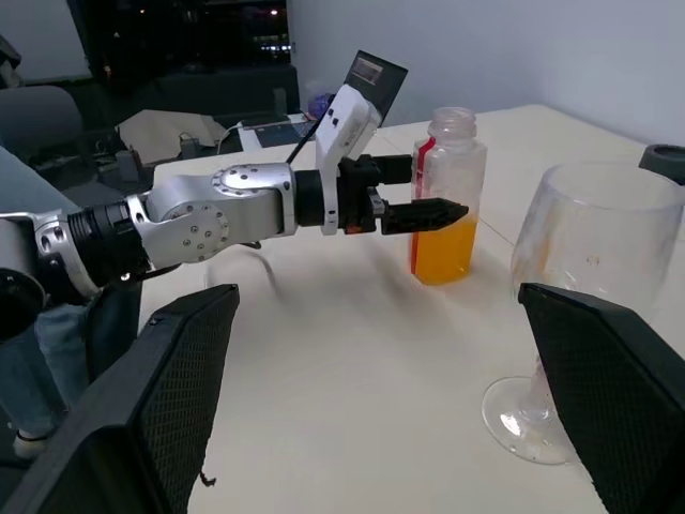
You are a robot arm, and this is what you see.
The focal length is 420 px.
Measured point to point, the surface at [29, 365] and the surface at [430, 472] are 0.918 m apart.
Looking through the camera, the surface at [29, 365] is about 0.839 m away.
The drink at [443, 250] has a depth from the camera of 0.388 m.
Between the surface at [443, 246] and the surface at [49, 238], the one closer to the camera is the surface at [49, 238].
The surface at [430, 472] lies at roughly 0.256 m from the camera.
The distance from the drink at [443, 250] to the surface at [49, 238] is 0.314 m.
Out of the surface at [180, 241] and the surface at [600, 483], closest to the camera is the surface at [600, 483].
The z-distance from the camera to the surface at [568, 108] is 0.761 m.
